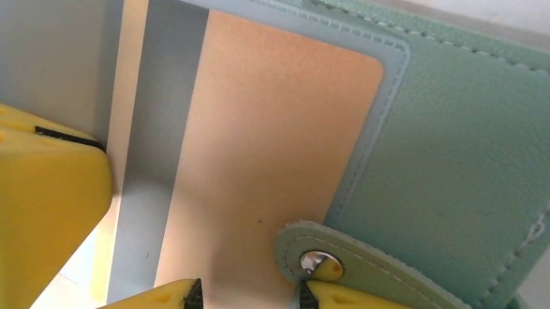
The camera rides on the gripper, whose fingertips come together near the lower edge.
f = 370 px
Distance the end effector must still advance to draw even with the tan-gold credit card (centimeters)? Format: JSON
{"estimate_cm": 0.6}
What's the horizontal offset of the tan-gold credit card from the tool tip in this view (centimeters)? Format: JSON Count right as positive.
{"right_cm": 0.4}
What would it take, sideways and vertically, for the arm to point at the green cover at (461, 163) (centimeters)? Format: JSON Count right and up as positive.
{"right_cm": 3.9, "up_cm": 4.1}
